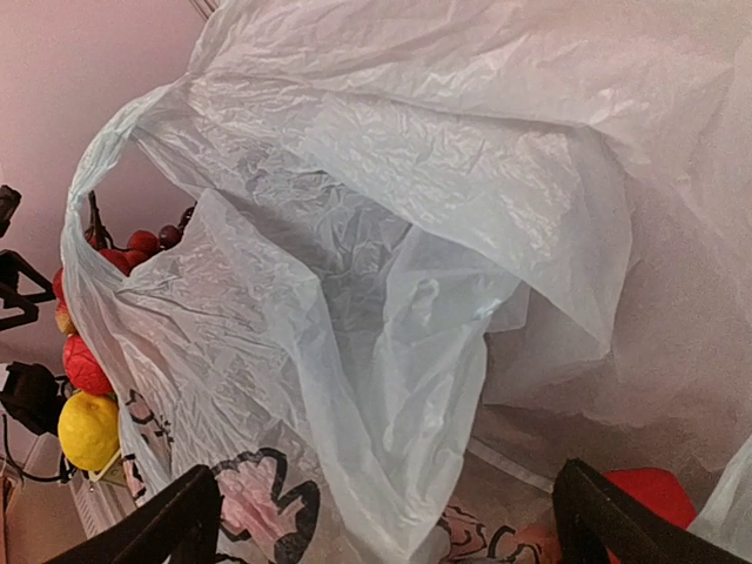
tcp to the fruit at column 87, row 425 along the approach axis, how far around 13.5 cm
The fruit at column 87, row 425 is on the left or the right of the end effector? left
